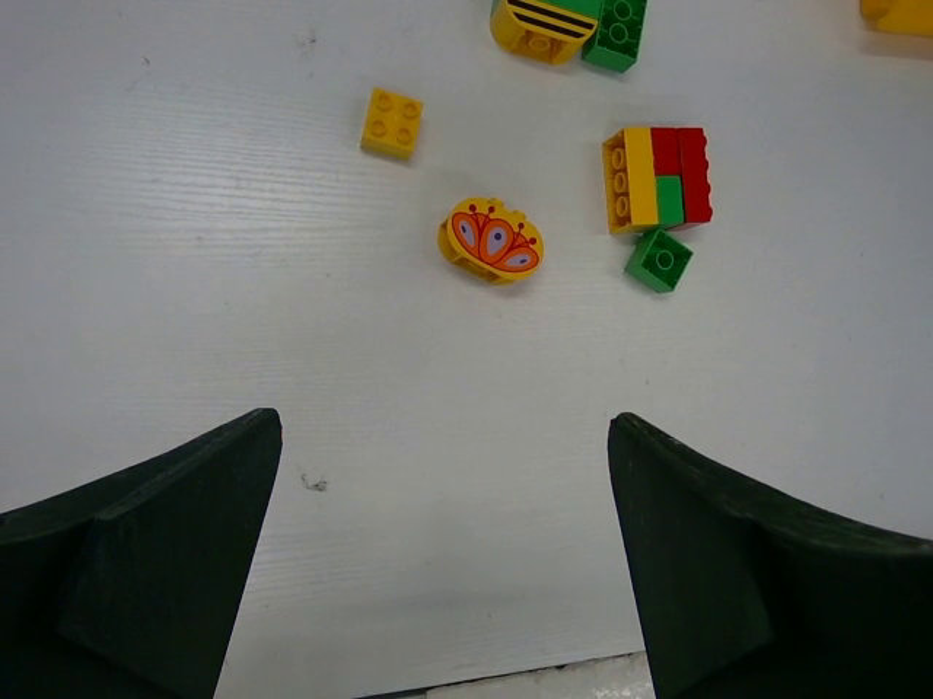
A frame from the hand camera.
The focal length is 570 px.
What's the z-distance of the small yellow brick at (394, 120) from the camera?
roughly 0.338 meters
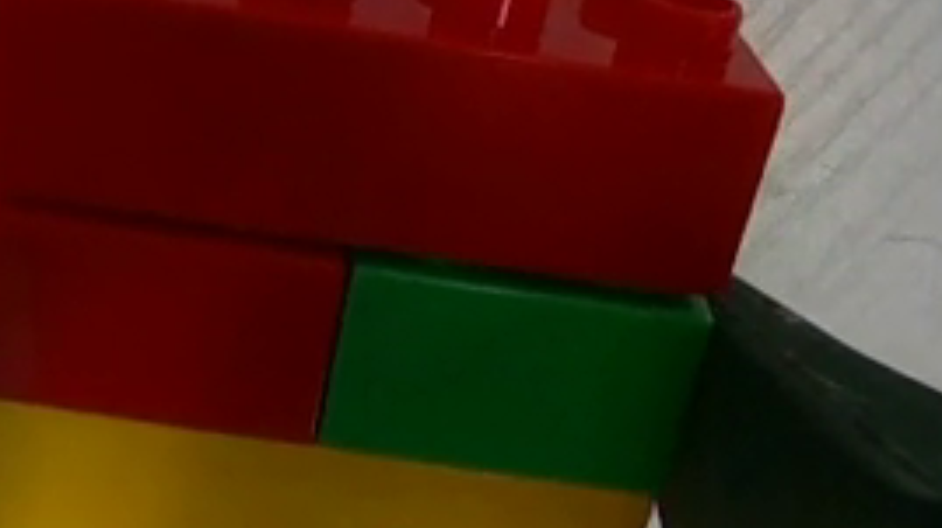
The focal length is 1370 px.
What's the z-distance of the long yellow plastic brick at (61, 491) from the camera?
roughly 0.129 meters
